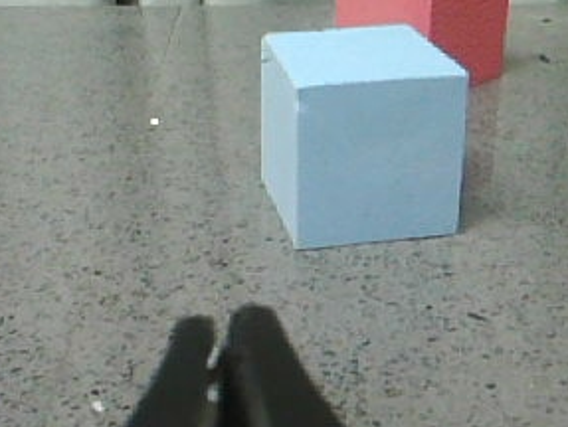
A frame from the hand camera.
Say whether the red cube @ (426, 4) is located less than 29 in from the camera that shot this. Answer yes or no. yes
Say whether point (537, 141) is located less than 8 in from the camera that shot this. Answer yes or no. no
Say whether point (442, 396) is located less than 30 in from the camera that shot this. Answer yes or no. yes
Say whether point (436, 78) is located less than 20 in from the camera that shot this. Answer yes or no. yes
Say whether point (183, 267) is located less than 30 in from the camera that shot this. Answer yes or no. yes
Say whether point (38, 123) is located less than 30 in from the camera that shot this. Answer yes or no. yes
